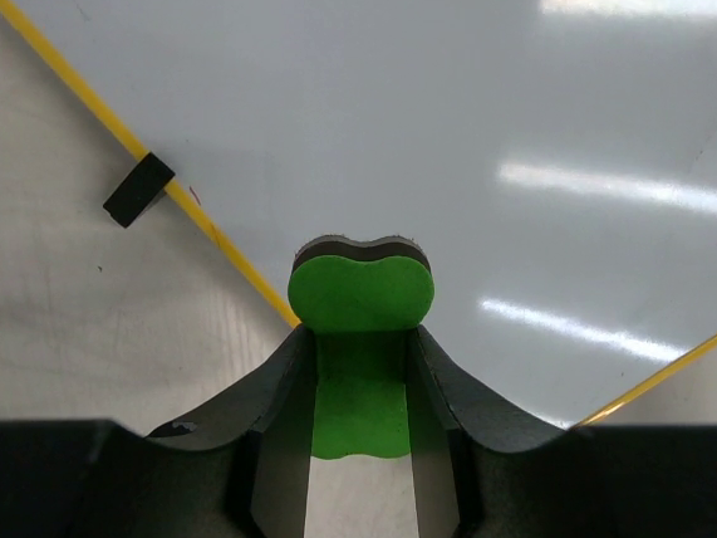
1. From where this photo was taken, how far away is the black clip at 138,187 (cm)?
21.5
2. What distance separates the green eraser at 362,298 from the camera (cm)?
13.1
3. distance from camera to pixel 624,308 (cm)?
26.4
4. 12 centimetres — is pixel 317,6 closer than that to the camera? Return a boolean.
False
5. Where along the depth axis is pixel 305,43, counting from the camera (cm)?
24.7
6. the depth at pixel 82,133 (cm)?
22.1
